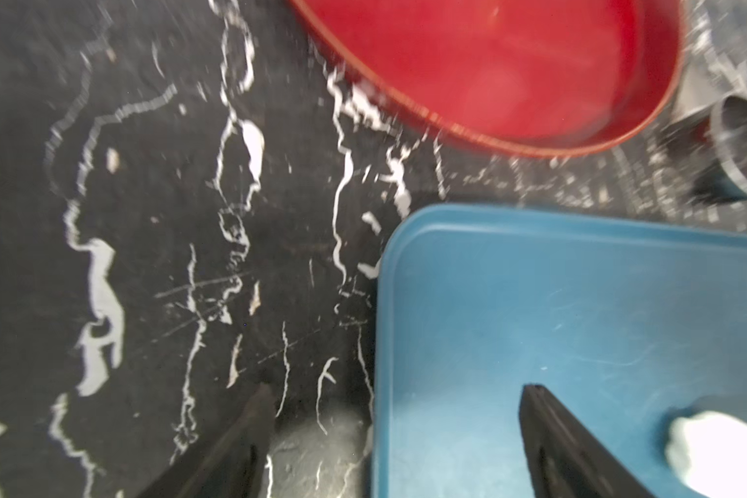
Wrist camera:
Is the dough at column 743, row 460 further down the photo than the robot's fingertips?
Yes

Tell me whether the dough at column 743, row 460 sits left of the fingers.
No

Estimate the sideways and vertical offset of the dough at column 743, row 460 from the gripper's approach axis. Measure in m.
right: 0.177, down: 0.093

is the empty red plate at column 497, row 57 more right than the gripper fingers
Yes

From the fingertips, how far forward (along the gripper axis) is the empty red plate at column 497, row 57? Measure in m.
0.165

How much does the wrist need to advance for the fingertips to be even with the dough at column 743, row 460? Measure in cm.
3.5

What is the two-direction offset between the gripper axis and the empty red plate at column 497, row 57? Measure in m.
right: 0.062, up: 0.079

